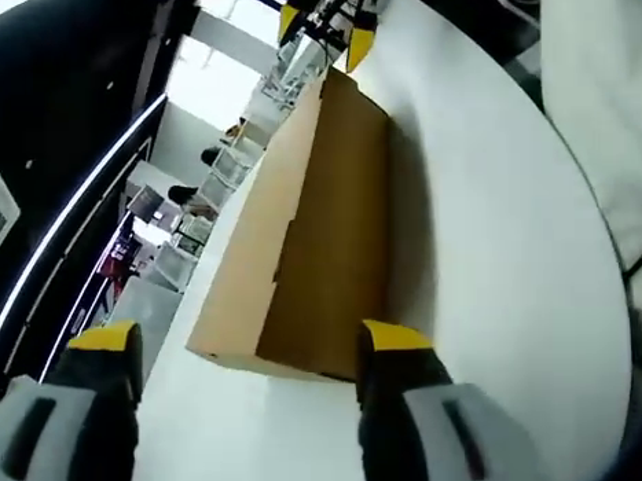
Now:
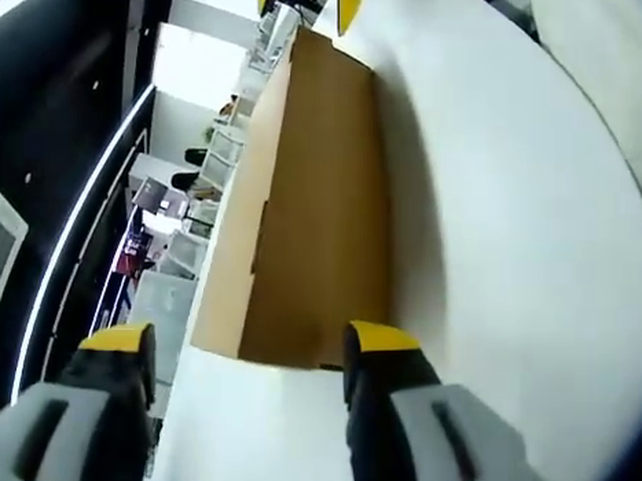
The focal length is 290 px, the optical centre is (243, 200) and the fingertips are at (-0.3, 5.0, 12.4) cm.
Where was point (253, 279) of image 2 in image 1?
[275, 287]
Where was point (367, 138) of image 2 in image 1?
[377, 176]
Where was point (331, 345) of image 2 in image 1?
[332, 353]
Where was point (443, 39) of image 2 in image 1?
[457, 93]
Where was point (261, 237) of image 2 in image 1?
[285, 250]
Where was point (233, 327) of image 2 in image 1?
[248, 330]
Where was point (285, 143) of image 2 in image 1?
[311, 170]
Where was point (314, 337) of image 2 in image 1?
[318, 345]
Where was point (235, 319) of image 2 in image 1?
[252, 322]
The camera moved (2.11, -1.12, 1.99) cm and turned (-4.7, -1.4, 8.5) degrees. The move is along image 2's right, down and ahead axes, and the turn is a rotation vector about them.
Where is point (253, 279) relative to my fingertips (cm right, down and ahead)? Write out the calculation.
Same point in image 1: (275, 287)
Lens distortion: small
Without the rotation = (275, 287) rotated by (4.7, 1.4, -8.5) degrees = (292, 256)
Disparity in x = 292 - 253 = 39 px
Pixels from centre = 292 - 243 = 49 px
Depth = (focal length * move right - pixels from centre * move ahead) / disparity = (290 * 2.11 - 49 * 1.99) / 39 = (611.9 - 97.51) / 39 = 514.39 / 39 = 13.2 cm
Right of the camera = (x - centre x) * depth / focal length = (253 - 243) * 13.2 / 290 = 0.5 cm
Down from the camera = (y - centre y) * depth / focal length = (279 - 200) * 13.2 / 290 = 3.6 cm
From the fingertips = (right, down, depth) - fingertips = (0.5, 3.6, 13.2) - (-0.3, 5.0, 12.4) = (0.8, -1.4, 0.8) cm
If I closed now, would that point be between the fingertips? maybe
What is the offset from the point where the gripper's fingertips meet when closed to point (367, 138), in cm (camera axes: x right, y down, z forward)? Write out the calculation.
Same point in image 1: (377, 176)
Lens distortion: too large to triangulate
Estimated depth ~ 21.9 cm
Right of the camera ~ 10.2 cm
Down from the camera ~ -5.1 cm
From the fingertips = (right, down, depth) - fingertips = (10.2, -5.1, 21.9) - (-0.3, 5.0, 12.4) = (10.5, -10.1, 9.5) cm
If I closed now, would that point be between the fingertips? no
